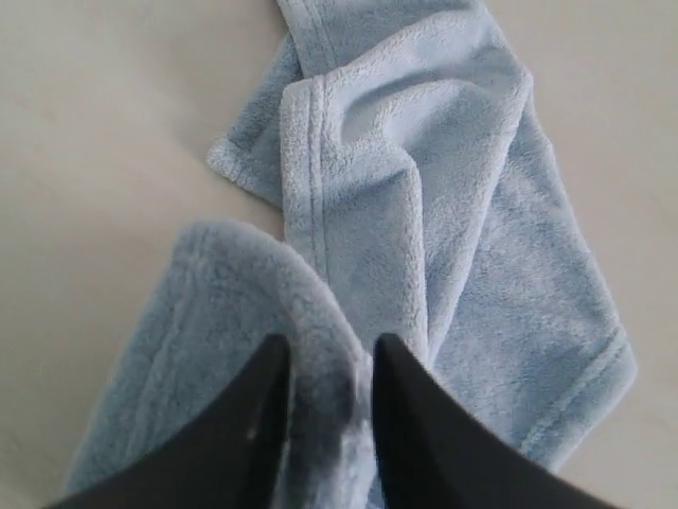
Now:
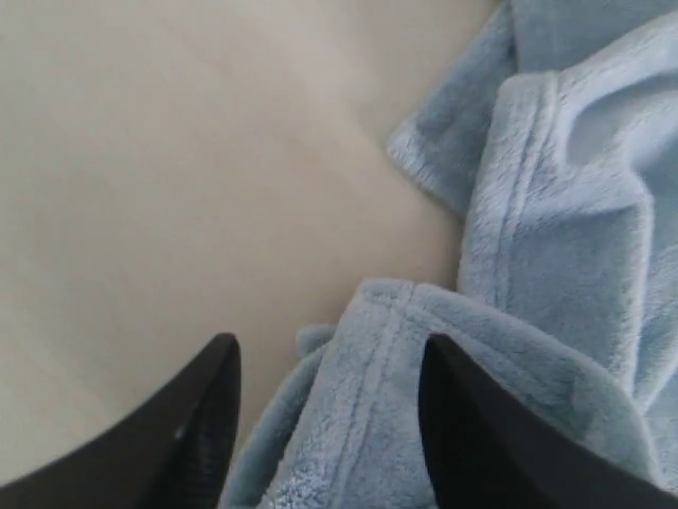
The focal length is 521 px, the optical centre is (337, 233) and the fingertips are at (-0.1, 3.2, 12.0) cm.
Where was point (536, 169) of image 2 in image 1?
[321, 150]
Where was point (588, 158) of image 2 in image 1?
[358, 136]
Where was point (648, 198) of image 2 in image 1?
[412, 162]
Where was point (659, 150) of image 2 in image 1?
[418, 129]
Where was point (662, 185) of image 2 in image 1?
[427, 155]
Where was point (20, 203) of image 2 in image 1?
out of view
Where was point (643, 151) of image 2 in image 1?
[406, 130]
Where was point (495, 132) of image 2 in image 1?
[283, 126]
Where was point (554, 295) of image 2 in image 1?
[359, 250]
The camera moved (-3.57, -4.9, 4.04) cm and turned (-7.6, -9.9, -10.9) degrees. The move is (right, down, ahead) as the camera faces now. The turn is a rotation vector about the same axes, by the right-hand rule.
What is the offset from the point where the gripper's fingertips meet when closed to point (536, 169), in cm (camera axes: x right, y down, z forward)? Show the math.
Match in image 1: (321, 150)
Lens distortion: small
Corrected for the turn = (321, 150) rotated by (7.6, 9.9, 10.9) degrees = (436, 83)
Shift in x = 436 - 536 = -100 px
Pixels from centre = 436 - 337 = 99 px
Depth = (focal length * move right - pixels from centre * move ahead) / shift = (521 * (-3.57) - 99 * 4.04) / (-100) = (-1859.97 - 399.96) / (-100) = -2259.93 / (-100) = 22.6 cm
Right of the camera = (x - centre x) * depth / focal length = (536 - 337) * 22.6 / 521 = 8.6 cm
Down from the camera = (y - centre y) * depth / focal length = (169 - 233) * 22.6 / 521 = -2.8 cm
From the fingertips = (right, down, depth) - fingertips = (8.6, -2.8, 22.6) - (-0.1, 3.2, 12.0) = (8.7, -6.0, 10.6) cm
Would the fingertips close on that exact spot? no
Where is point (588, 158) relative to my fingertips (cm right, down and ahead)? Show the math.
Match in image 1: (358, 136)
Lens distortion: small
Corrected for the turn = (358, 136) rotated by (7.6, 9.9, 10.9) degrees = (478, 74)
Shift in x = 478 - 588 = -110 px
Pixels from centre = 478 - 337 = 141 px
Depth = (focal length * move right - pixels from centre * move ahead) / shift = (521 * (-3.57) - 141 * 4.04) / (-110) = (-1859.97 - 569.64) / (-110) = -2429.61 / (-110) = 22.1 cm
Right of the camera ~ 10.5 cm
Down from the camera ~ -3.1 cm
From the fingertips = (right, down, depth) - fingertips = (10.5, -3.1, 22.1) - (-0.1, 3.2, 12.0) = (10.6, -6.3, 10.1) cm
Would the fingertips close on that exact spot? no
